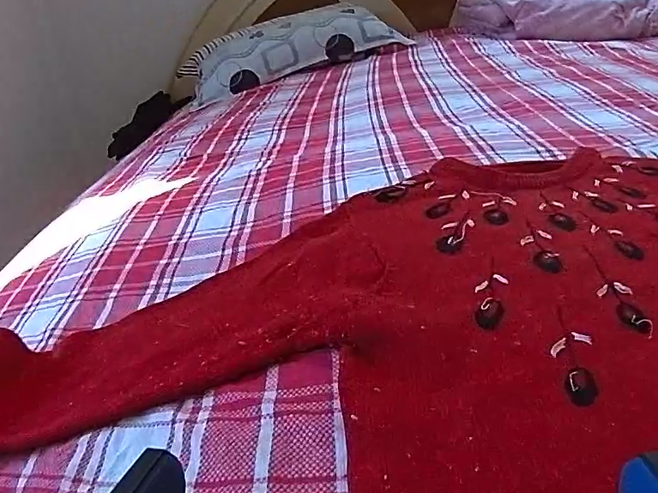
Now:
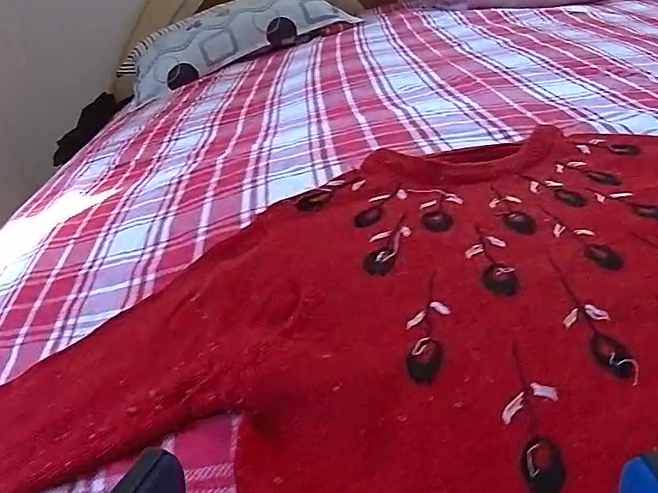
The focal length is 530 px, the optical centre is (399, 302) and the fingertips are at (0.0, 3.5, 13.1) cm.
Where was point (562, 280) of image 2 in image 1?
[596, 265]
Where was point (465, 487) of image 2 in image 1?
[522, 396]
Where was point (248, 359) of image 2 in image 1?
[345, 307]
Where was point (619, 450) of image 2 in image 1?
[638, 379]
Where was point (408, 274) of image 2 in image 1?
[473, 254]
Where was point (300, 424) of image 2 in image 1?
[393, 353]
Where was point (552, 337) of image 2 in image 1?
[588, 303]
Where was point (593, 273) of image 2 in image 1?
[620, 261]
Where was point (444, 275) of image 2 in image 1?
[503, 256]
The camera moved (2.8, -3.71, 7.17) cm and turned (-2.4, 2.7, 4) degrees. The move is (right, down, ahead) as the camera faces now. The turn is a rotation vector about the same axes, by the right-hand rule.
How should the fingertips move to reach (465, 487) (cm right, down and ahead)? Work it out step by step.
Same point in image 1: (522, 396)
Lens distortion: small
Without the rotation = (522, 396) rotated by (2.4, -2.7, -4) degrees = (501, 365)
Shift in y = 365 - 487 = -122 px
Pixels from centre = 365 - 302 = 63 px
Depth = (focal length * move down - pixels from centre * move ahead) / shift = (530 * (-3.71) - 63 * 7.17) / (-122) = (-1966.3 - 451.71) / (-122) = -2418.01 / (-122) = 19.8 cm
Right of the camera ~ 2.6 cm
Down from the camera ~ 7.3 cm
Offset = (right, down, depth) - fingertips = (2.6, 7.3, 19.8) - (0.0, 3.5, 13.1) = (2.6, 3.8, 6.7) cm
Is that point where the fingertips would close? no
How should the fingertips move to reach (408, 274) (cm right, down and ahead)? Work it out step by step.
Same point in image 1: (473, 254)
Lens distortion: small
Without the rotation = (473, 254) rotated by (2.4, -2.7, -4) degrees = (444, 228)
Shift in y = 228 - 274 = -46 px
Pixels from centre = 228 - 302 = -74 px
Depth = (focal length * move down - pixels from centre * move ahead) / shift = (530 * (-3.71) - (-74) * 7.17) / (-46) = (-1966.3 - (-530.58)) / (-46) = -1435.72 / (-46) = 31.2 cm
Right of the camera = (x - centre x) * depth / focal length = (408 - 399) * 31.2 / 530 = 0.5 cm
Down from the camera = (y - centre y) * depth / focal length = (274 - 302) * 31.2 / 530 = -1.6 cm
Offset = (right, down, depth) - fingertips = (0.5, -1.6, 31.2) - (0.0, 3.5, 13.1) = (0.5, -5.1, 18.1) cm
Is that point where the fingertips would close? no
